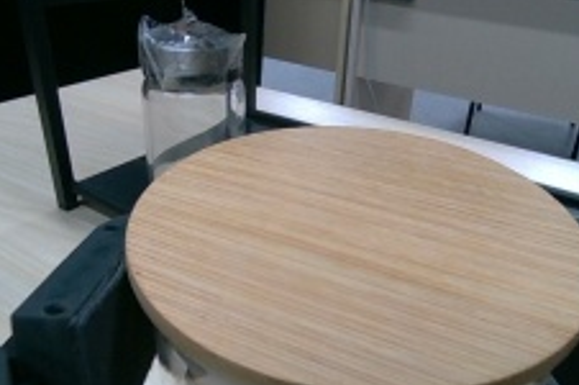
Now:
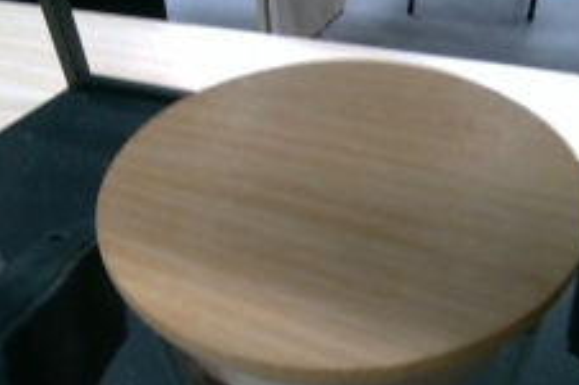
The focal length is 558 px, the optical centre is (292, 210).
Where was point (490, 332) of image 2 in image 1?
on the gripper
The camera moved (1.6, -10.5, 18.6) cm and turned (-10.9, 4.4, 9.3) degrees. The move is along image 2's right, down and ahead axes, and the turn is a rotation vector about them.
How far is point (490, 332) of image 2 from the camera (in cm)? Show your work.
Same point in image 1: it moves with the camera, so can't triangulate
Depth by eye ≈ 5.7 cm
